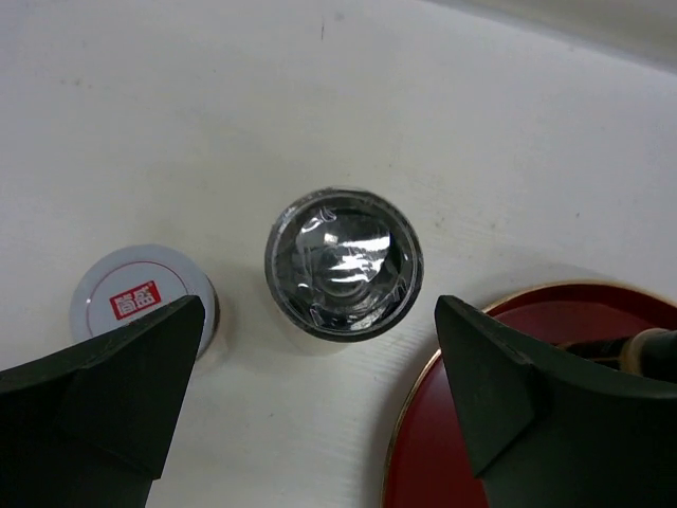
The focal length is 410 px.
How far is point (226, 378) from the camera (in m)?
0.269
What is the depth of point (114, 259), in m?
0.189
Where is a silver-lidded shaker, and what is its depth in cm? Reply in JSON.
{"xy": [345, 265], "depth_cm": 16.0}
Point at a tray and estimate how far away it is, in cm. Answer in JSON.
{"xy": [592, 318], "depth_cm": 30.3}
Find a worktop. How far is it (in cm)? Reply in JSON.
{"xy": [477, 128], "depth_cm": 33.9}
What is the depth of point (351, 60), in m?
0.344
